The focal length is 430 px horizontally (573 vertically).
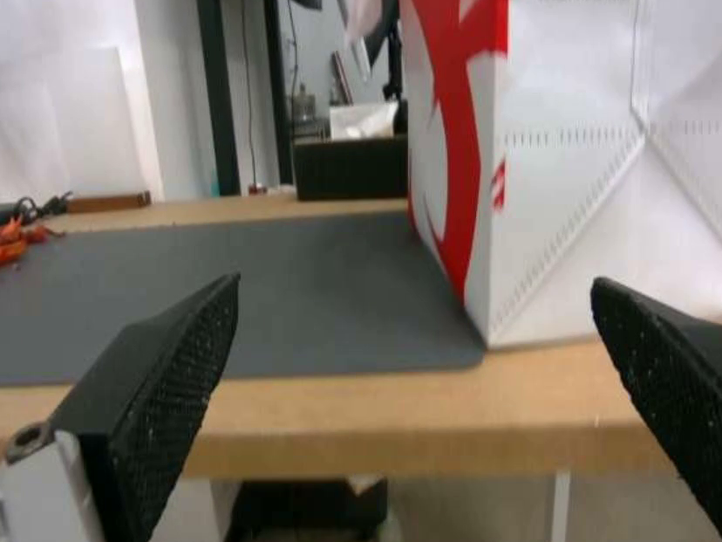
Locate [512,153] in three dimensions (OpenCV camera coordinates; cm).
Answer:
(8.7, -5.0, 23.6)

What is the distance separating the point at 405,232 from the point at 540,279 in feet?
0.918

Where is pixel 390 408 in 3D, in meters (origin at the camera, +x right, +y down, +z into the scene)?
(0.016, 0.056, 0.228)

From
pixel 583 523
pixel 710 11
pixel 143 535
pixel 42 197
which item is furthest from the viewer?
pixel 583 523

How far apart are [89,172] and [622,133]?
3.167 ft

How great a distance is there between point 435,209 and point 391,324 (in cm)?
8.3

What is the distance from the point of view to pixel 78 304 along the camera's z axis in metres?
0.402

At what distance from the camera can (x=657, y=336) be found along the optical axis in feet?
0.292

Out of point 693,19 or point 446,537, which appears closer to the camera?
point 693,19

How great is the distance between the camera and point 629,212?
25.2cm

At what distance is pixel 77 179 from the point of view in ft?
2.921

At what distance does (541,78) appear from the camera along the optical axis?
0.230m

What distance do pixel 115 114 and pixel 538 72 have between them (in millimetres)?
874

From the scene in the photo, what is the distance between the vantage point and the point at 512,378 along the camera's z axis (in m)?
0.240

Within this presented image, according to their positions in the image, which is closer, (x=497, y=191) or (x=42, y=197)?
(x=497, y=191)

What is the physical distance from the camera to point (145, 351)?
85mm

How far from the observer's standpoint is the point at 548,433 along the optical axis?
204 mm

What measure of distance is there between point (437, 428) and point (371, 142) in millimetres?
552

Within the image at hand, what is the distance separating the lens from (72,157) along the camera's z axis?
0.884 m

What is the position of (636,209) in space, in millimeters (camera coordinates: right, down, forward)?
(172, -29, 252)

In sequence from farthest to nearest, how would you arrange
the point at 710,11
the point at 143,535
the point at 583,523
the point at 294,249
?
the point at 583,523 → the point at 294,249 → the point at 710,11 → the point at 143,535

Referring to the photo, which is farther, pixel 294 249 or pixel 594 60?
pixel 294 249

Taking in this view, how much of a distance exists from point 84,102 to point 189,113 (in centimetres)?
22.9
